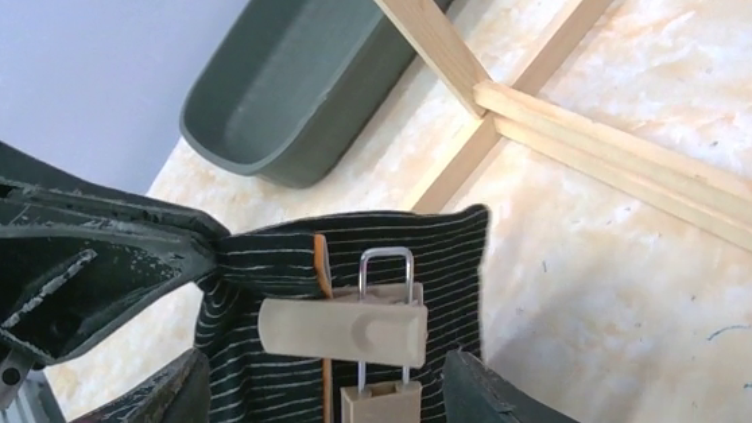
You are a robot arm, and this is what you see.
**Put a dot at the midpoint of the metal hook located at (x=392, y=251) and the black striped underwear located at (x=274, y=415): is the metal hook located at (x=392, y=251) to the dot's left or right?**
right

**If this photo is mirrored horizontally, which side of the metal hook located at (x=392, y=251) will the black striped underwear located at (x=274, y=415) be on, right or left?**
right

